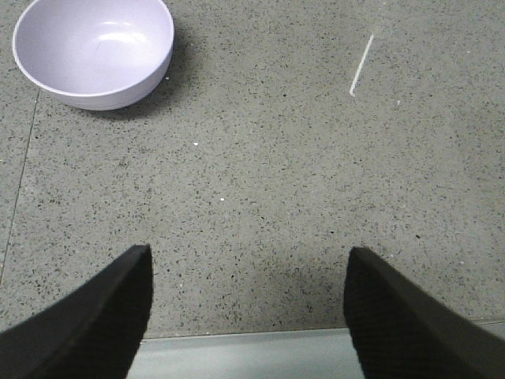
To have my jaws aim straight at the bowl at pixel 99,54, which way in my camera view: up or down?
Up, in the image.
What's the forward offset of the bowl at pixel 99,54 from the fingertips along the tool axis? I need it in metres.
Roughly 0.302 m.
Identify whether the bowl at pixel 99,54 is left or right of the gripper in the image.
For the bowl at pixel 99,54, it's left.
